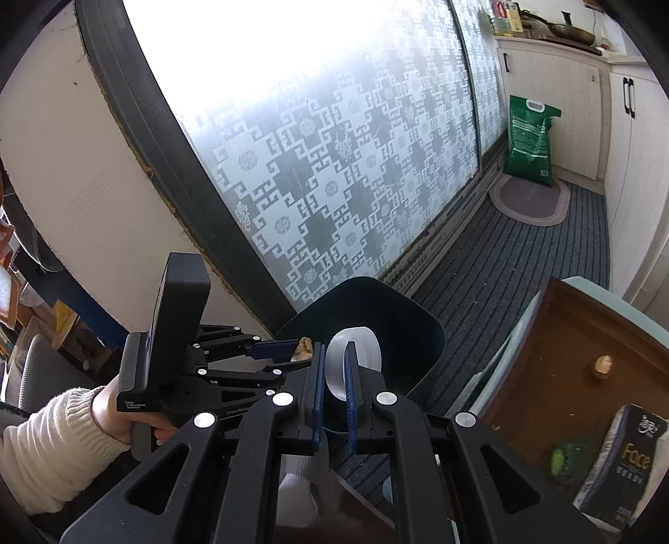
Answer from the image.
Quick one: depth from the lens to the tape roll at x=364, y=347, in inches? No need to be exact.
It's about 5in away.

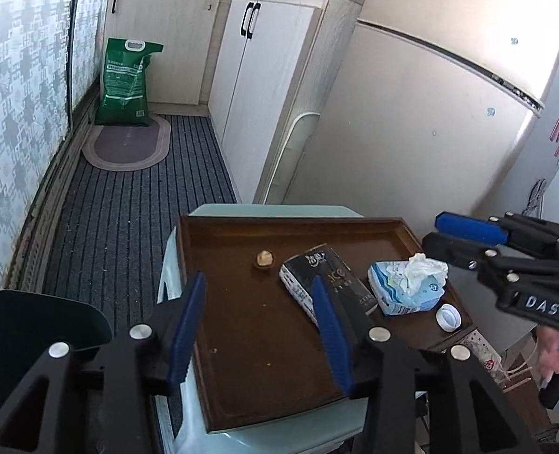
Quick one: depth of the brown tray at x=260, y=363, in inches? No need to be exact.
It's about 7in away.

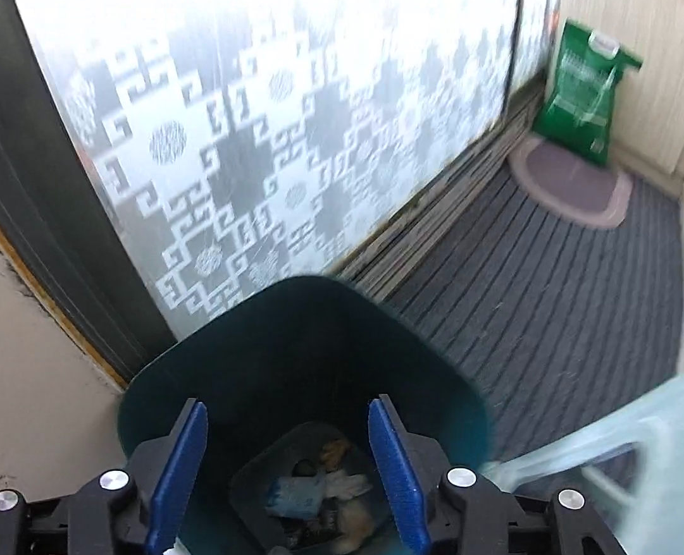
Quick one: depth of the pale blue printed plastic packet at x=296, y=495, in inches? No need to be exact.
It's about 17in away.

